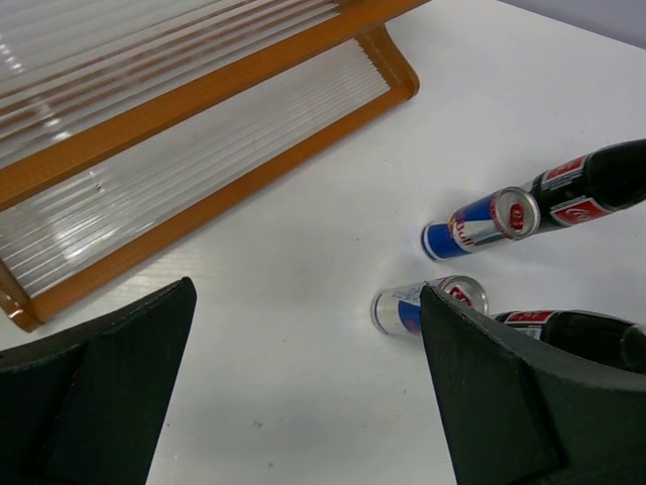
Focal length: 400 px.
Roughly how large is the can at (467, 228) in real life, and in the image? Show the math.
Physical size ≈ 13.5 cm
Opposite edges: (422, 244), (537, 205)
Size in the image = sqrt((537 - 422)^2 + (244 - 205)^2) = 121 px
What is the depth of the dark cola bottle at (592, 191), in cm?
38.1
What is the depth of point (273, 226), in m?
0.433
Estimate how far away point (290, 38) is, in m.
0.304
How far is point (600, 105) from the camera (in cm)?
64.7
